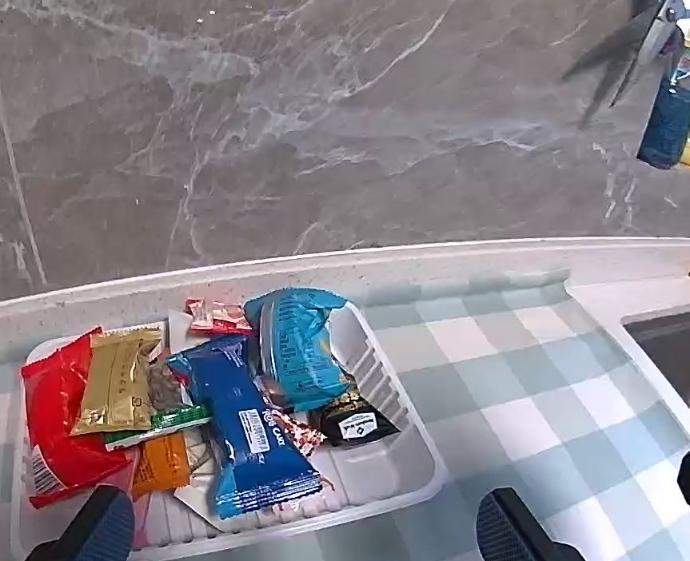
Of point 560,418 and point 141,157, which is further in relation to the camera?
point 560,418

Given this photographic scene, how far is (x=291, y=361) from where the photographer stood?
1.018 feet

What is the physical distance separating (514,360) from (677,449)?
0.19 meters

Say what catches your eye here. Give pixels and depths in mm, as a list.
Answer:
- blue bar [250, 437]: 254 mm
- black sachet [355, 425]: 326 mm
- white tray [399, 479]: 318 mm
- gold bar [119, 380]: 264 mm
- red bag [54, 409]: 258 mm
- light blue bag [298, 344]: 312 mm

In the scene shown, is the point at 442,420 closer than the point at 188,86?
No

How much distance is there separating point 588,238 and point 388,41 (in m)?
0.35

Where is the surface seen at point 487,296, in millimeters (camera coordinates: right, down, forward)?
(152, 13, 513)

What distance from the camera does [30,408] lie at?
0.26 m

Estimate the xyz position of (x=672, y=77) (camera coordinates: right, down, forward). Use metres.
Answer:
(0.379, -0.251, 0.449)

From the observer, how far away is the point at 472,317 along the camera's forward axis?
482 millimetres

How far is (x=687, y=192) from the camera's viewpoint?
0.57 m

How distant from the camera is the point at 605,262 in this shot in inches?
22.20

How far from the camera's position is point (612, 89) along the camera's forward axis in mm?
425

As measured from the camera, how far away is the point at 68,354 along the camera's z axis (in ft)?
0.98

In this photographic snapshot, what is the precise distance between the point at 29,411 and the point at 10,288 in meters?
0.13

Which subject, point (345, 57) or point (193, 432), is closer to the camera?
point (193, 432)

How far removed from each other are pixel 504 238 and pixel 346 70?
253 mm

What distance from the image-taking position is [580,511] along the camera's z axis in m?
0.31
